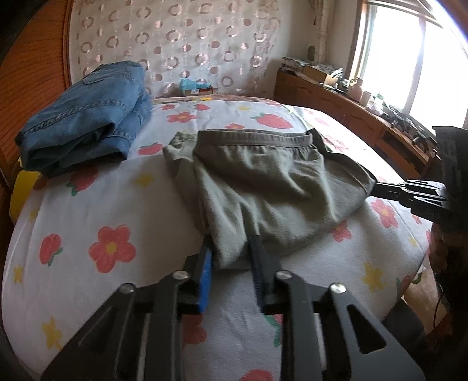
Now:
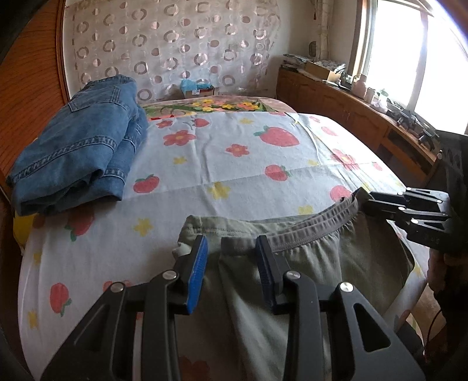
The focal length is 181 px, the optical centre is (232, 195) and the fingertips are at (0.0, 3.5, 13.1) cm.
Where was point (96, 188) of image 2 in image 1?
[104, 145]
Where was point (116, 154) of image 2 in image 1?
[125, 120]
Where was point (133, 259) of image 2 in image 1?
[133, 206]
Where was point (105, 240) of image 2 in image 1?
[106, 192]
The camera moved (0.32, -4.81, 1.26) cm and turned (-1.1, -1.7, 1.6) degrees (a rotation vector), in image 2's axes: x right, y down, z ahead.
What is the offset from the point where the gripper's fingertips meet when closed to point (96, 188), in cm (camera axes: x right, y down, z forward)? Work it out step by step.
Match in image 1: (104, 145)
Lens distortion: too large to triangulate
Depth ~ 14.8 cm
Right of the camera ~ -14.2 cm
Down from the camera ~ -0.6 cm
Offset = (right, down, depth) - fingertips = (-14.2, -0.6, 14.8) - (0.0, 3.5, 13.1) = (-14.2, -4.1, 1.7) cm
Would the fingertips close on that exact spot? no
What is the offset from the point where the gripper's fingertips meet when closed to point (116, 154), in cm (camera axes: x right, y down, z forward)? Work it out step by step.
Match in image 1: (125, 120)
Lens distortion: too large to triangulate
Depth ~ 17.8 cm
Right of the camera ~ -13.8 cm
Down from the camera ~ -4.8 cm
Offset = (right, down, depth) - fingertips = (-13.8, -4.8, 17.8) - (0.0, 3.5, 13.1) = (-13.8, -8.3, 4.7) cm
Would the fingertips close on that exact spot? no
